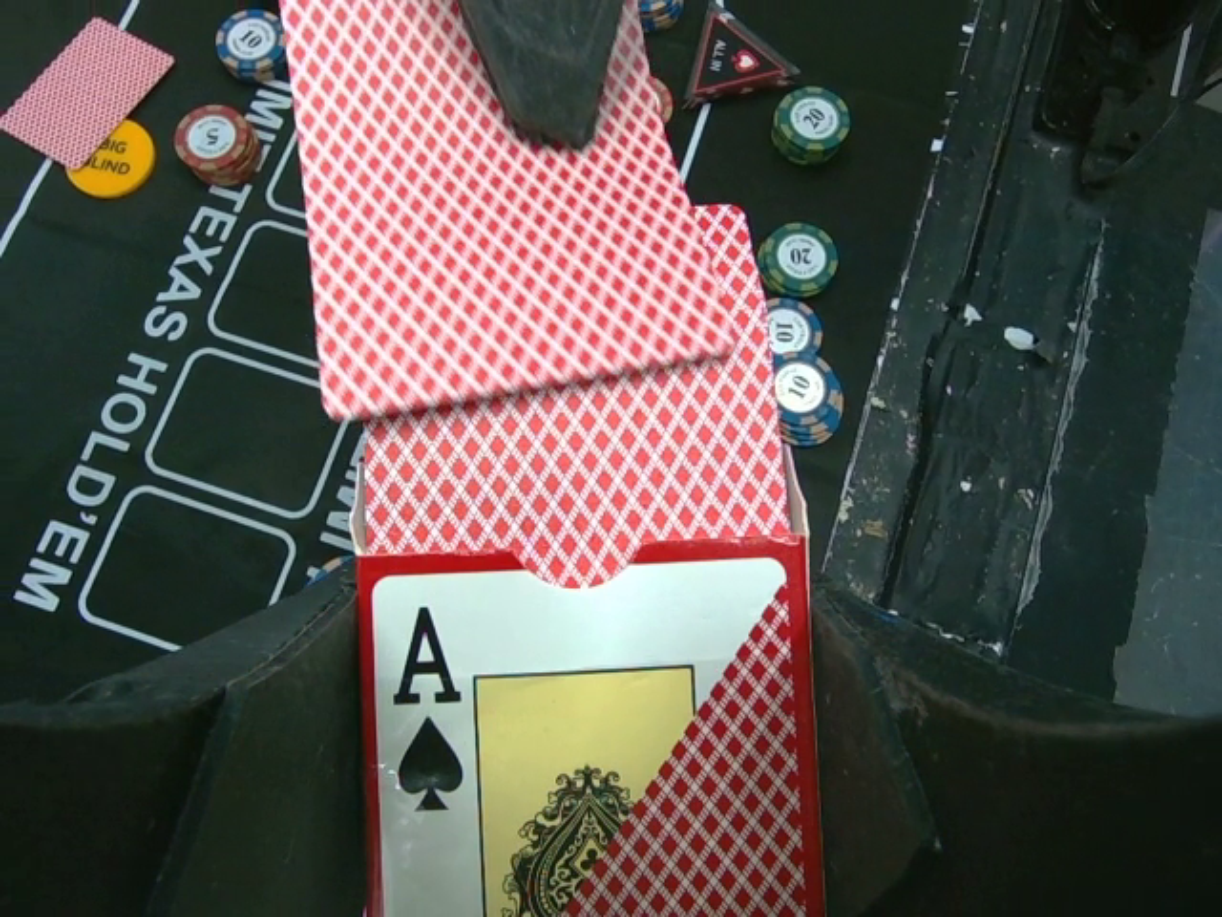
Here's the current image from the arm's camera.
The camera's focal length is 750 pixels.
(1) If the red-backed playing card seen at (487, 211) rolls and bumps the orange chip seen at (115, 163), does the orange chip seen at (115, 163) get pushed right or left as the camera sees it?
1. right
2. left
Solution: 2
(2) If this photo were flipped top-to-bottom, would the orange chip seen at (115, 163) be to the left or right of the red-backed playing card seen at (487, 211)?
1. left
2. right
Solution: 1
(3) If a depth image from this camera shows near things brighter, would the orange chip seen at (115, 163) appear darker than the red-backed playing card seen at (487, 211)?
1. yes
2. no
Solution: 1
